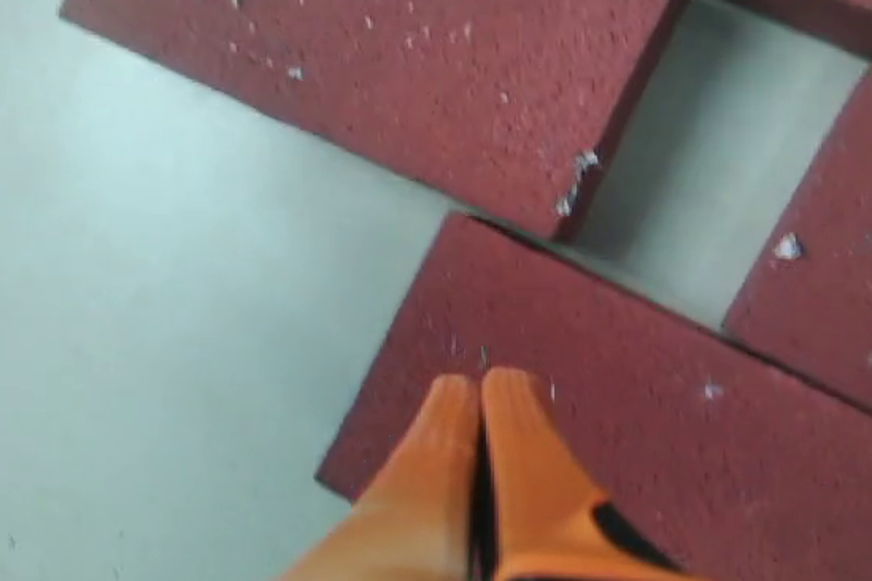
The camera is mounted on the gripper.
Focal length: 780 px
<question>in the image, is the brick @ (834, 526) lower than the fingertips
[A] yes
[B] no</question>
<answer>A</answer>
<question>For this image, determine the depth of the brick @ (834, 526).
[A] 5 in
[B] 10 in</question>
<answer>B</answer>
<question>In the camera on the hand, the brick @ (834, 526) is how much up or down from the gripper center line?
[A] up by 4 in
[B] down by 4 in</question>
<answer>B</answer>
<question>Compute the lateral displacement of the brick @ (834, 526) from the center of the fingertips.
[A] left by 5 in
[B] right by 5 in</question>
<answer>B</answer>
